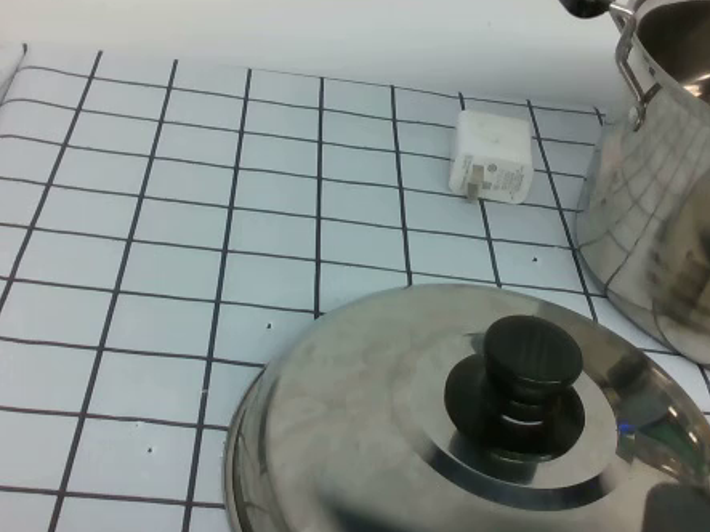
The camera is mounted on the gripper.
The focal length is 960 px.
Prompt: Jaw opening for the white plug adapter, in cm?
Response: roughly 4.9 cm

Prompt: What is the distance between the camera and the white plug adapter, in cm?
Response: It's about 58.1 cm away.

